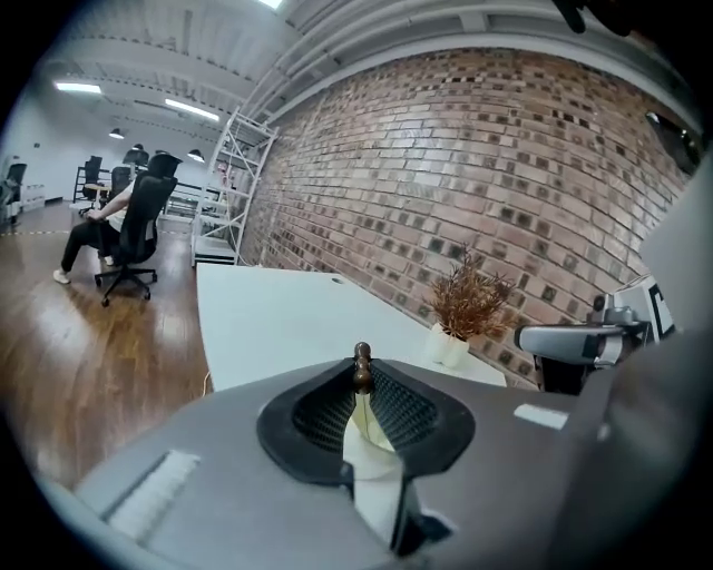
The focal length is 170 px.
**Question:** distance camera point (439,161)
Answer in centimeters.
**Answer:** 55.0 centimeters

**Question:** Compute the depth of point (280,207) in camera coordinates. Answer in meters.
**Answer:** 1.314 meters

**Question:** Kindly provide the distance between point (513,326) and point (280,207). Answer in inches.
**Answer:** 65.7 inches

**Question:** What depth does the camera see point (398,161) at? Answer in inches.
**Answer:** 26.0 inches

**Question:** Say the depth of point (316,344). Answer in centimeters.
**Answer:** 30.6 centimeters

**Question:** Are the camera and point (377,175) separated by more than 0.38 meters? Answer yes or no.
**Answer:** Yes

